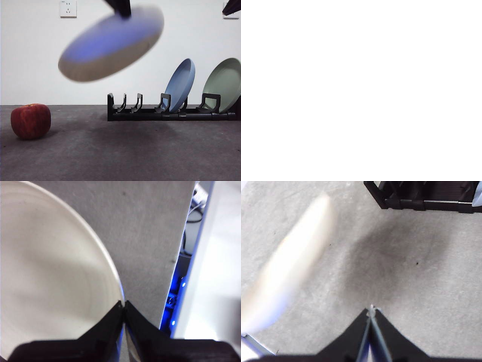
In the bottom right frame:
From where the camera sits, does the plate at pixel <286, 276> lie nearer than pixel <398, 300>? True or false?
True.

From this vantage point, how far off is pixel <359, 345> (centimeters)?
8.6

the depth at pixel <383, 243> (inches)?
17.0

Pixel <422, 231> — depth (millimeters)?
397

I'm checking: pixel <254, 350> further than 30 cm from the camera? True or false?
True.

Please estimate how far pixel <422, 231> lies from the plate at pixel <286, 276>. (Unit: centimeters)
24.4

